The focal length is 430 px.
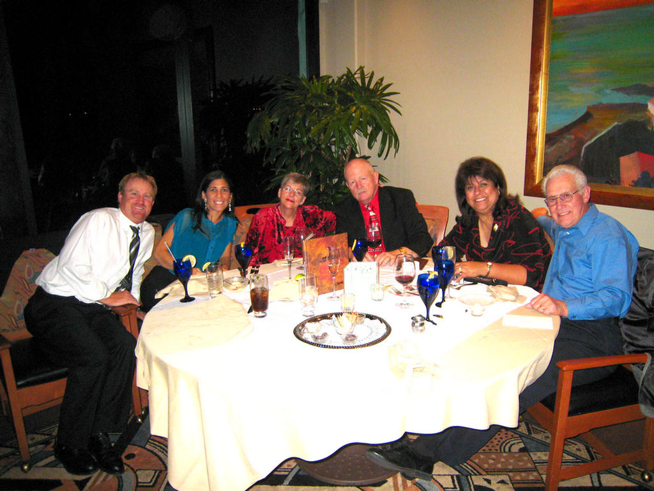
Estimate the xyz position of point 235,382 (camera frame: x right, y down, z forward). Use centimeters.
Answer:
(-25, 37, 117)

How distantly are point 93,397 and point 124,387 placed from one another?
16cm

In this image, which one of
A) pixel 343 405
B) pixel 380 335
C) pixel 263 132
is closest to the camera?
pixel 343 405

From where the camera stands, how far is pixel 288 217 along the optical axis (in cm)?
280

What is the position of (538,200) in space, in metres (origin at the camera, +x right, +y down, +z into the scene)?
(1.65, -0.35, 3.37)

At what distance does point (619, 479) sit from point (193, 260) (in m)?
2.11

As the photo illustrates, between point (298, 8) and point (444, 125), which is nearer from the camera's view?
point (444, 125)

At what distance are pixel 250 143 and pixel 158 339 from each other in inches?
119

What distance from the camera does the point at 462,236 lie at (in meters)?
2.57

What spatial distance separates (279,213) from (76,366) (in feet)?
4.59

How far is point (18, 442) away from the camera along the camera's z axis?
204 cm

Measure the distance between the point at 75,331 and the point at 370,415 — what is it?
5.19 feet

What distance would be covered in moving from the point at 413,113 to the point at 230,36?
2.10m

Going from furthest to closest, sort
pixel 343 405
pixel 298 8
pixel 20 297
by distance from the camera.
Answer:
pixel 298 8 > pixel 20 297 > pixel 343 405

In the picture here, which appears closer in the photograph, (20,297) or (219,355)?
(219,355)

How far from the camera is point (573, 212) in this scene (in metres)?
1.94

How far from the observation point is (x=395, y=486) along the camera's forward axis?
1.85 metres

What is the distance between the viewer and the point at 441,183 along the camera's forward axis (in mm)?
4098

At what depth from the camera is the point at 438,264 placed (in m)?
1.62

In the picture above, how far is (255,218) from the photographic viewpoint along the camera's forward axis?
2764 millimetres

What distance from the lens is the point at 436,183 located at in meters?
4.14

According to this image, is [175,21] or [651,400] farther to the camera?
[175,21]

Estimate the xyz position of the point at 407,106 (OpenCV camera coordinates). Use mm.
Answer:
(794, -1376, 4262)
